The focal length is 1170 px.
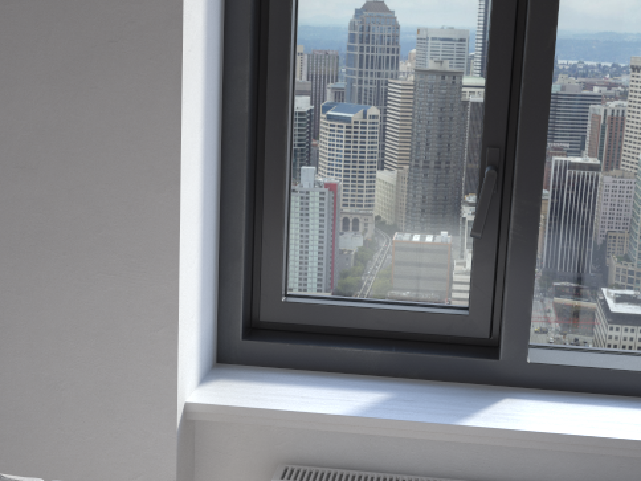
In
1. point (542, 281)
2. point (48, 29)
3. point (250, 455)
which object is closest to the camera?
point (48, 29)

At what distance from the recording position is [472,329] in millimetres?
2588

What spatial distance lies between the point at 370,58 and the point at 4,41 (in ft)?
2.57

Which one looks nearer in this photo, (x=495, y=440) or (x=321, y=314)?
(x=495, y=440)

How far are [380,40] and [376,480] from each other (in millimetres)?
937

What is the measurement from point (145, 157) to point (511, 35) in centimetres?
82

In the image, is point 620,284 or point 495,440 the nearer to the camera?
point 495,440

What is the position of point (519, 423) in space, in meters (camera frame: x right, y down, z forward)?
(0.39, 0.36, 2.29)

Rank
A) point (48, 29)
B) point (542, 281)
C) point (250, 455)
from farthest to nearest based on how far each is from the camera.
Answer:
point (542, 281), point (250, 455), point (48, 29)

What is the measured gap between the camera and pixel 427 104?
8.41 ft

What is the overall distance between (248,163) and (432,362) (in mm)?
584

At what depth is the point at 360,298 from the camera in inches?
105

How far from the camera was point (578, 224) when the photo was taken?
101 inches

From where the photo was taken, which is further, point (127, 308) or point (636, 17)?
point (636, 17)

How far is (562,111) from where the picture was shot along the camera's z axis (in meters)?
2.53

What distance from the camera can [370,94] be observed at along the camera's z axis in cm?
258

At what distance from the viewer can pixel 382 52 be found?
256 centimetres

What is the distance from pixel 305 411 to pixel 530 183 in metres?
0.66

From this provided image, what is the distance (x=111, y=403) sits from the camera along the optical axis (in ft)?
7.49

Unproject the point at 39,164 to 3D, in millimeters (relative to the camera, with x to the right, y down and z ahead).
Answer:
(-526, -140, 2219)

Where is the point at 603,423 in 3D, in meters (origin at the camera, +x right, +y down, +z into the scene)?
(0.56, 0.36, 2.31)

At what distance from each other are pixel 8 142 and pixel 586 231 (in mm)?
1224

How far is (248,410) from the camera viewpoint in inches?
91.1
